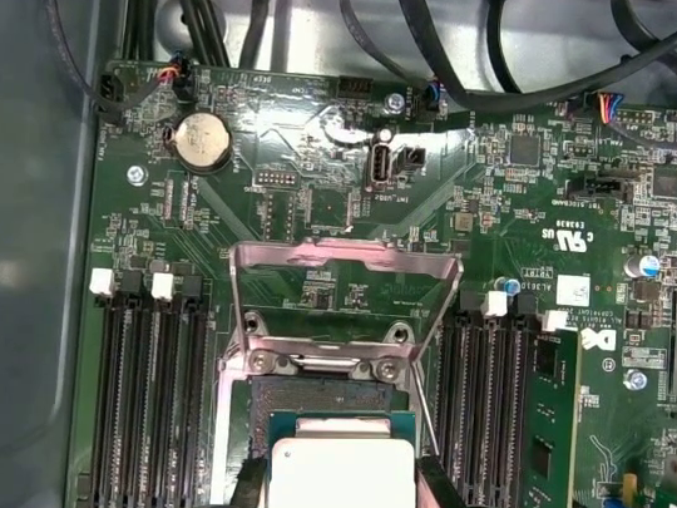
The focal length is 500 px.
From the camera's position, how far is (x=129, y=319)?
17.5cm

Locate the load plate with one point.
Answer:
(346, 260)

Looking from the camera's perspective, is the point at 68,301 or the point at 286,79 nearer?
the point at 68,301

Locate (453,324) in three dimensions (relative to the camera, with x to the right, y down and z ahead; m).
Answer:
(0.042, 0.026, 0.187)

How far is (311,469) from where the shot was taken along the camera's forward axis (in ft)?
0.466

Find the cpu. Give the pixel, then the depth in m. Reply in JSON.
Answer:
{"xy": [340, 496], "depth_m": 0.142}

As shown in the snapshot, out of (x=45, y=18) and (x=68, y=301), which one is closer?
(x=45, y=18)

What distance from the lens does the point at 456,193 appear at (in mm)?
194

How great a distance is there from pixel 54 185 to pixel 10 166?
0.084 feet

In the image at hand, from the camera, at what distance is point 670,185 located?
7.93 inches

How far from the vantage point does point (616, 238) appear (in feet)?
0.651

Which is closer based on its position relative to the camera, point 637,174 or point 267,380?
point 267,380

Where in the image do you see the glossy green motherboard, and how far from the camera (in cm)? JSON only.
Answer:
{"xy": [484, 231], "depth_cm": 19.4}

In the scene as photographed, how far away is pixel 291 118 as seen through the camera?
18.9 centimetres

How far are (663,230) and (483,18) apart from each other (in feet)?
0.368

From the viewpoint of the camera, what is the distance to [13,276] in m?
0.137

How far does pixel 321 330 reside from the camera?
0.185 meters

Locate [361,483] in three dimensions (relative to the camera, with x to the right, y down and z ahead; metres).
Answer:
(0.007, 0.067, 0.143)

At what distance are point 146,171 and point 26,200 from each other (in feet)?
0.155

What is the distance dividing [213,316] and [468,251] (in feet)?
0.325
